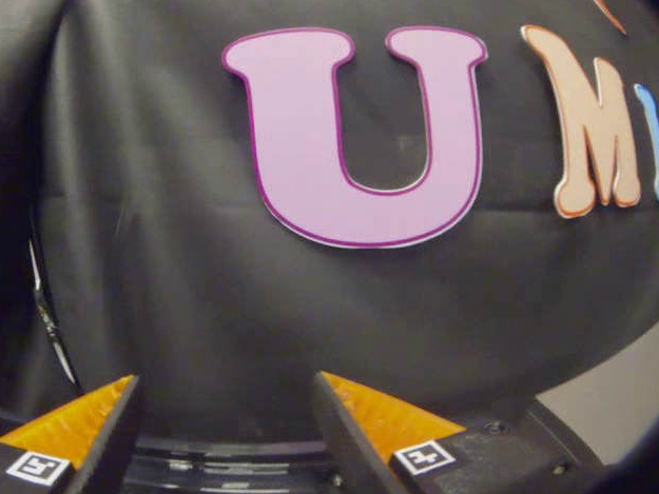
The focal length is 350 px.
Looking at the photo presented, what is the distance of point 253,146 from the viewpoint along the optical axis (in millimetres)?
369

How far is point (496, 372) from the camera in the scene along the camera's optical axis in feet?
1.50

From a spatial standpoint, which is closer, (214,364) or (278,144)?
(278,144)

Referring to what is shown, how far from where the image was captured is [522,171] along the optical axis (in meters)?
0.38

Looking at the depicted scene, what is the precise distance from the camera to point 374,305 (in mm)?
418

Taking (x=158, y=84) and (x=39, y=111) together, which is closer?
(x=39, y=111)

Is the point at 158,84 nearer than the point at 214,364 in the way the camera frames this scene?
Yes

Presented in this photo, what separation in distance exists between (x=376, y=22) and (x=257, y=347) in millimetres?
485

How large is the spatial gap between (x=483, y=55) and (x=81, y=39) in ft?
1.59

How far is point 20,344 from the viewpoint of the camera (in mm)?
243

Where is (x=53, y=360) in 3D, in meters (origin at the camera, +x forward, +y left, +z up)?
(0.277, 0.298, -0.156)

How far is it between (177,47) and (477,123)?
0.38 m

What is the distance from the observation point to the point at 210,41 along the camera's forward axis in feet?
1.09

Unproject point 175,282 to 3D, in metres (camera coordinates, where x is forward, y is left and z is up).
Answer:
(0.384, 0.183, -0.051)

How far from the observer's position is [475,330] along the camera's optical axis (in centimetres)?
43.6

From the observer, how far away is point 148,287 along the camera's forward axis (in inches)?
14.45

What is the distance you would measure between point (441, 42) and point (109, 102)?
40.8cm
